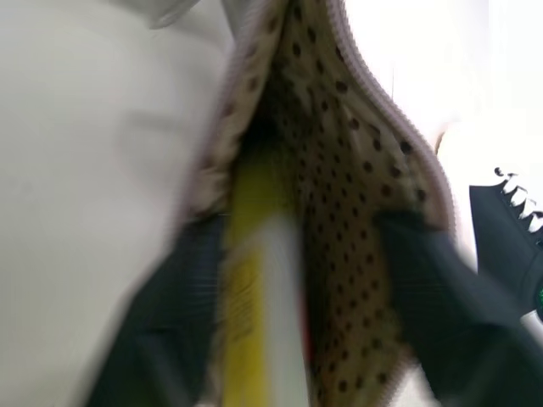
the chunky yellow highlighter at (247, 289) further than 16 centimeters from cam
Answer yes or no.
no
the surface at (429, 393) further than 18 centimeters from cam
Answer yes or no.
no
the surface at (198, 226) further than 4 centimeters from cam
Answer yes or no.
yes
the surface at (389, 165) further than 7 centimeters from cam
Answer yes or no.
yes
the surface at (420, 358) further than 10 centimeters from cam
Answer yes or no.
no
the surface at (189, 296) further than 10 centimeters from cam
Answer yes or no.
no
